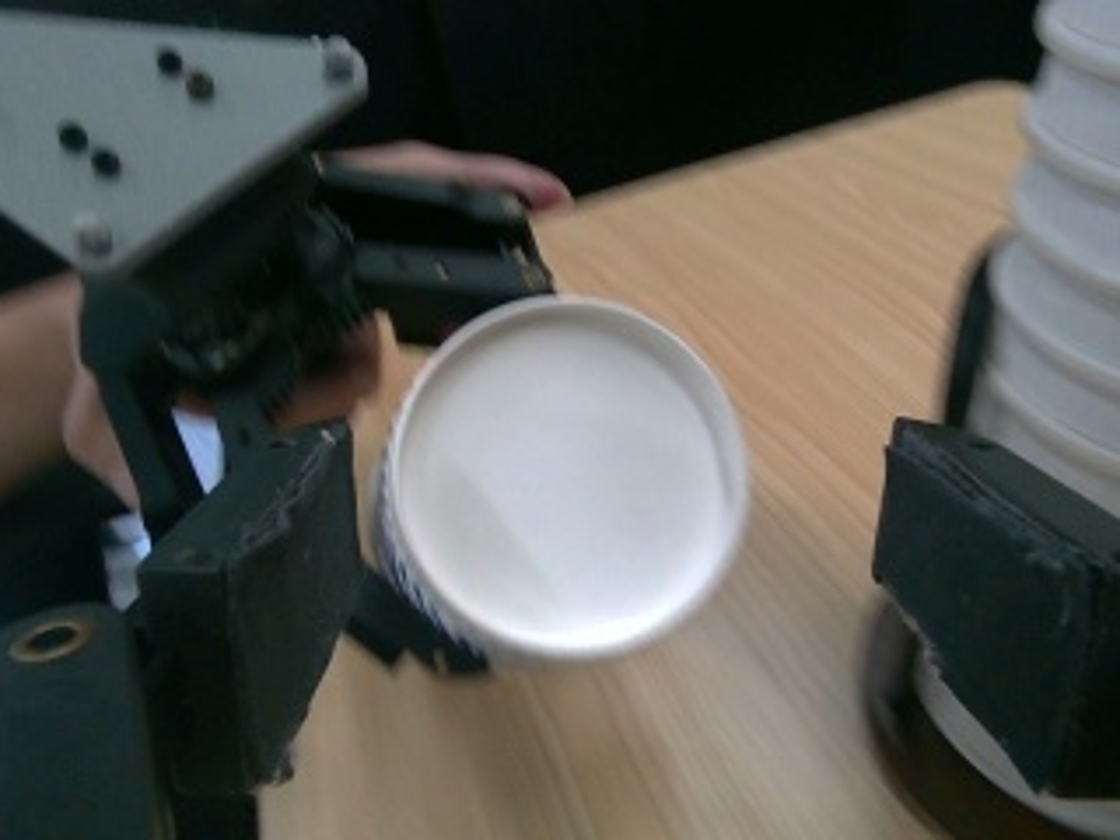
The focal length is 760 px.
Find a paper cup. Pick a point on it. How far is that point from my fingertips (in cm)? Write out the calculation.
Where the fingertips would meet: pixel (611, 463), depth ≈ 11.2 cm
Paper cup: pixel (565, 467), depth ≈ 14.6 cm
Ahead = object depth − fingertip depth = 14.6 − 11.2 = 3.4 cm
Right of the fingertips ≈ -0.6 cm
Down from the fingertips ≈ 0.3 cm
Straight-line distance = √(ahead² + right² + down²) = √(3.4² + (-0.6)² + 0.3²) = 3.5 cm
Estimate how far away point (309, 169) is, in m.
0.181
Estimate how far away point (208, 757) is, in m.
0.065
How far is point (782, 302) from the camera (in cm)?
39.5
